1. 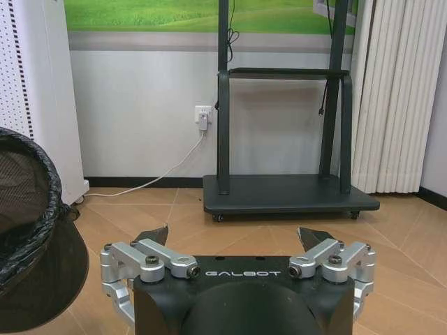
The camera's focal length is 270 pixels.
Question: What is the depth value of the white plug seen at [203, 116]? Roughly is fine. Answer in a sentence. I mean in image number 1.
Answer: The white plug seen at [203, 116] sits 1.3 m from the camera.

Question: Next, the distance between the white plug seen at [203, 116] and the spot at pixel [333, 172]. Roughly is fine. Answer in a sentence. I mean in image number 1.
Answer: The direct distance between the white plug seen at [203, 116] and the spot at pixel [333, 172] works out to 0.7 m.

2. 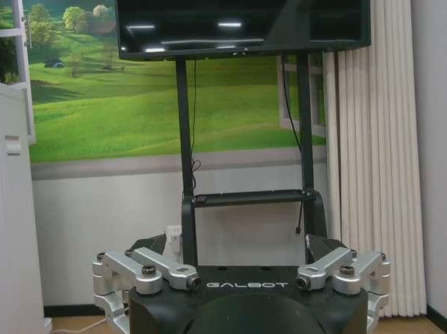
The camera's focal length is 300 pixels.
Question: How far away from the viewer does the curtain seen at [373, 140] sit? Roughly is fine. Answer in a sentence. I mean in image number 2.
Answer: In camera coordinates, the curtain seen at [373, 140] has a depth of 1.2 m.

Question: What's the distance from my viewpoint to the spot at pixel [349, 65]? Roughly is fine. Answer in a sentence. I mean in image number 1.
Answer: Relative to the camera, the spot at pixel [349, 65] sits at a depth of 1.3 m.

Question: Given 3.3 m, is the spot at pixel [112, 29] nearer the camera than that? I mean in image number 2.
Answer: yes

